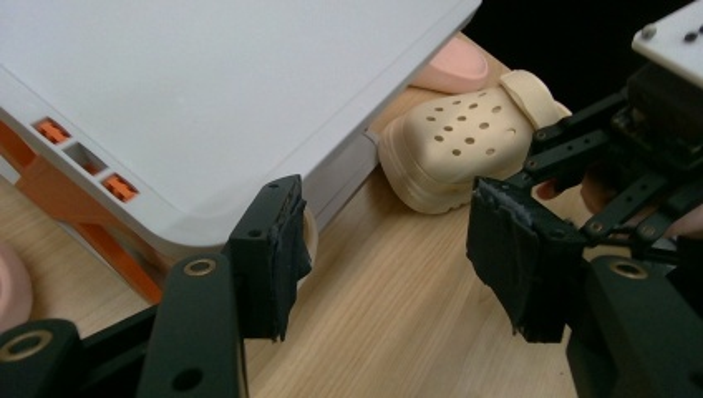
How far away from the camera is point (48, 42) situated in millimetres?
119

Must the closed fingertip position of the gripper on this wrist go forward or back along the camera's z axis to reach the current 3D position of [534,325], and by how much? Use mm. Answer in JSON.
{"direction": "back", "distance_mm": 32}

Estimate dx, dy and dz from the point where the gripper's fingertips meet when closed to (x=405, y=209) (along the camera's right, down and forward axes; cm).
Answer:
(4.1, 0.8, 23.1)

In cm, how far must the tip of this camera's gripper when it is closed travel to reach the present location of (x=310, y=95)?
6.0

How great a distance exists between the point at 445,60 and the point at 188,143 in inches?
15.15

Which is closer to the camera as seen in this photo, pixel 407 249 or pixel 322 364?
pixel 322 364

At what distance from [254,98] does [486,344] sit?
27.3 cm

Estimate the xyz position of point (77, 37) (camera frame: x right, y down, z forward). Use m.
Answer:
(-0.095, -0.056, 0.124)

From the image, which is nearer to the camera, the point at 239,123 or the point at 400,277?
the point at 239,123

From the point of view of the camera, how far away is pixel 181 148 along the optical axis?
0.379ft

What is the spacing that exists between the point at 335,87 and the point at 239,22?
5.0 cm

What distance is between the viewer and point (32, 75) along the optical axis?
111mm

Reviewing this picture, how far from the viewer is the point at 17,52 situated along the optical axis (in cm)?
11.4

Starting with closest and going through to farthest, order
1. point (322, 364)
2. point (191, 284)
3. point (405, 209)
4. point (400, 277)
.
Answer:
point (191, 284) < point (322, 364) < point (400, 277) < point (405, 209)

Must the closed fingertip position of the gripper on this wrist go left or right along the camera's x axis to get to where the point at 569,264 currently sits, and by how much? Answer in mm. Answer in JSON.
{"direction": "right", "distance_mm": 34}

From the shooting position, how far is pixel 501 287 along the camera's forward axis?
88mm

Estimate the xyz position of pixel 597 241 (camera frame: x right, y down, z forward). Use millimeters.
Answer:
(130, 22, 189)

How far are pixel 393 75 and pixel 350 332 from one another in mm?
191

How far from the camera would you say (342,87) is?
0.151 meters

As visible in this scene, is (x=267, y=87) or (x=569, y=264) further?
(x=267, y=87)

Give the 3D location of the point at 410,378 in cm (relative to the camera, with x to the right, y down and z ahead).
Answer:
(4.4, 13.4, 26.7)

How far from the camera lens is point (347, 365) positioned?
258 millimetres

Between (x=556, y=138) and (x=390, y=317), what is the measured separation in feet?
0.575

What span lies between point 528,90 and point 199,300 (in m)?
0.331

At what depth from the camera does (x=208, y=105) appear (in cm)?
12.7

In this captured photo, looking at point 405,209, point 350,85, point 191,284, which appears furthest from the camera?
point 405,209

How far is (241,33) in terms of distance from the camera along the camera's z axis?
0.149m
